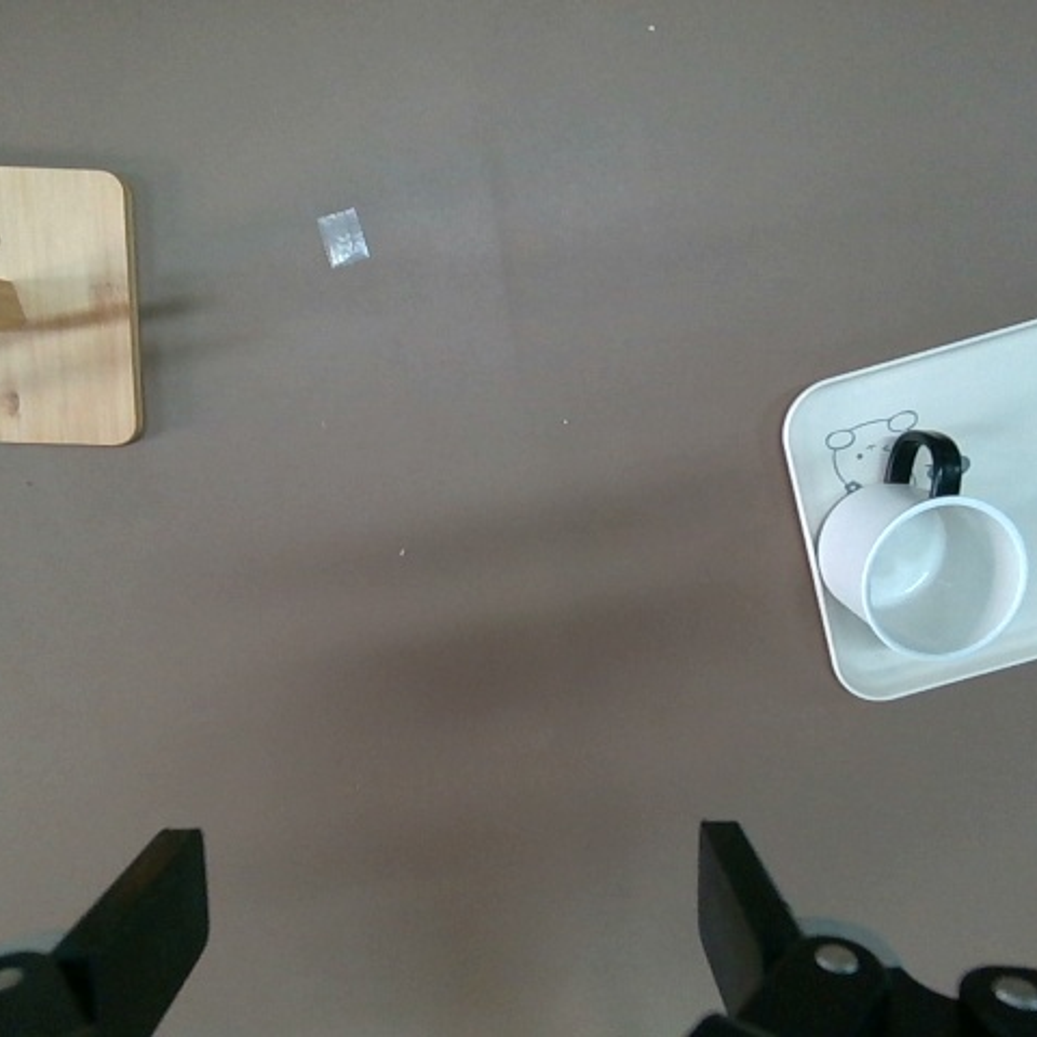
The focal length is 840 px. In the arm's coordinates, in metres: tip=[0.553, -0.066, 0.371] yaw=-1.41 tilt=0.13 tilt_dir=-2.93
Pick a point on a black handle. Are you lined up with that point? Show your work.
Black handle: at (947, 469)
Going straight down, the gripper lands at: (489, 498)
Error right in the image ~ 0.253 m
Error up in the image ~ 0.024 m
Image right, in the arm's axes = (cos(yaw), sin(yaw)) = (cos(-1.41), sin(-1.41)) = (0.160, -0.987)
Image up, in the arm's axes = (-sin(yaw), cos(yaw)) = (0.987, 0.160)
Move = error right * image right + error up * image up = 0.253 * (0.160, -0.987) + 0.024 * (0.987, 0.160) = (0.064, -0.246) m
Target = tip + move = (0.553, -0.066) + (0.064, -0.246) = (0.617, -0.312) m
Distance to move = sqrt(0.064**2 + (-0.246)**2) = 0.254 m
Lined up (within 0.02 m)? 0.254 >= 0.02, so no
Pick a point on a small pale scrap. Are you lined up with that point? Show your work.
Small pale scrap: at (342, 236)
Going straight down, the gripper lands at: (489, 498)
Error right in the image ~ -0.083 m
Error up in the image ~ 0.160 m
Image right, in the arm's axes = (cos(yaw), sin(yaw)) = (cos(-1.41), sin(-1.41)) = (0.160, -0.987)
Image up, in the arm's axes = (-sin(yaw), cos(yaw)) = (0.987, 0.160)
Move = error right * image right + error up * image up = -0.083 * (0.160, -0.987) + 0.160 * (0.987, 0.160) = (0.145, 0.108) m
Target = tip + move = (0.553, -0.066) + (0.145, 0.108) = (0.698, 0.042) m
Distance to move = sqrt(0.145**2 + 0.108**2) = 0.181 m
Lined up (within 0.02 m)? 0.181 >= 0.02, so no
